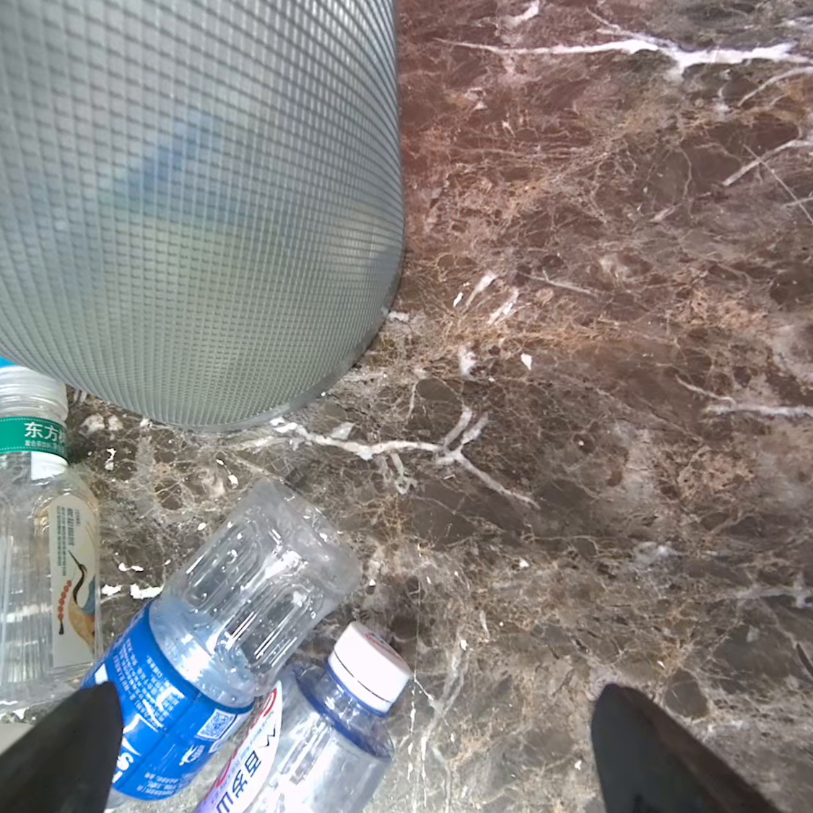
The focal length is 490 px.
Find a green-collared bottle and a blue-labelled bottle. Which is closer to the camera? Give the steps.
Green-collared bottle: at (14, 597), depth ~ 21.7 cm
Blue-labelled bottle: at (202, 651), depth ~ 18.8 cm
Depths: 18.8 < 21.7
Answer: blue-labelled bottle
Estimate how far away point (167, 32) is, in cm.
10.5
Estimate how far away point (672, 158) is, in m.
0.265
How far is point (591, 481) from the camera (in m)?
0.234
